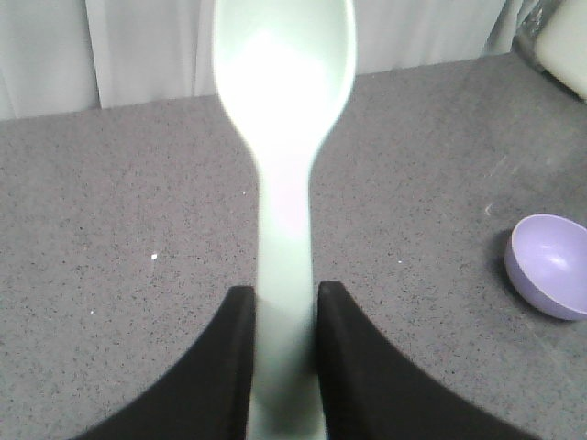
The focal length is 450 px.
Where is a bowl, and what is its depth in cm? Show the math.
Pixel: (547, 245)
Edge pixels: (545, 214), (545, 313)
Size in the image = 313 - 214 = 99 px
Physical size ~ 12.4 cm
Distance = focal length * physical size / size in the image = 450 * 12.4 / 99 = 56.4 cm
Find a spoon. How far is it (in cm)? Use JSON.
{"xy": [284, 55], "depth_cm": 14.7}
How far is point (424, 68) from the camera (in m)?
0.856
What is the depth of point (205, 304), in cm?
49.2
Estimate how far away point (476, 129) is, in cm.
76.0
